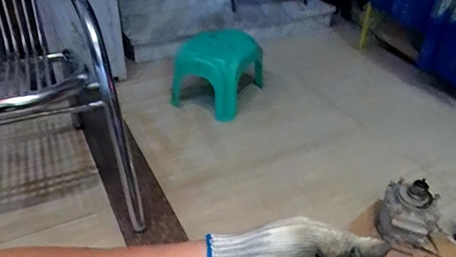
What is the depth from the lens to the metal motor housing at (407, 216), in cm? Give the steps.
Edges: (416, 179), (416, 247)
True size across the view: about 17.3 cm
Size in the image = 247 - 179 = 68 px
Focal length: about 390 px
Depth = focal length * true size / size in the image = 390 * 17.3 / 68 = 99.2 cm
